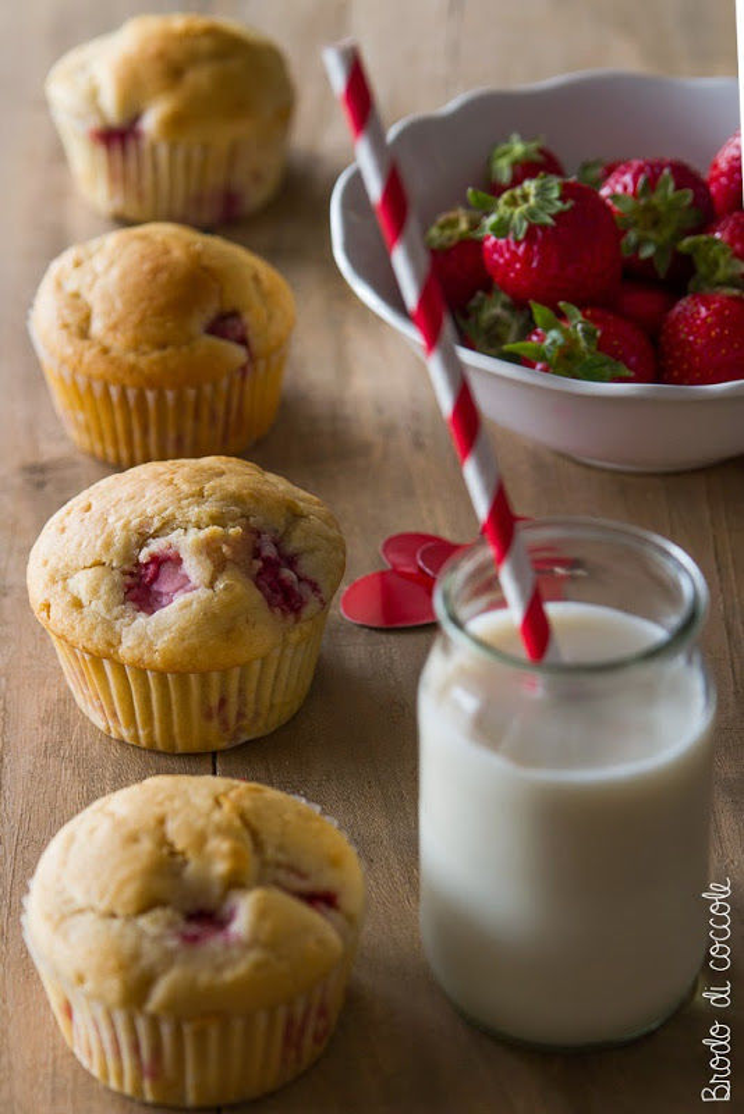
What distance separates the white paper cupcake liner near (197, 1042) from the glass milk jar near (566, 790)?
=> 93 mm
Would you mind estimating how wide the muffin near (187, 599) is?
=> 74 mm
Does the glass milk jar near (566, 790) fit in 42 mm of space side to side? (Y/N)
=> N
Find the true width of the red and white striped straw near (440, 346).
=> 6 mm
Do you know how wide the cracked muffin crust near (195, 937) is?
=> 71 mm
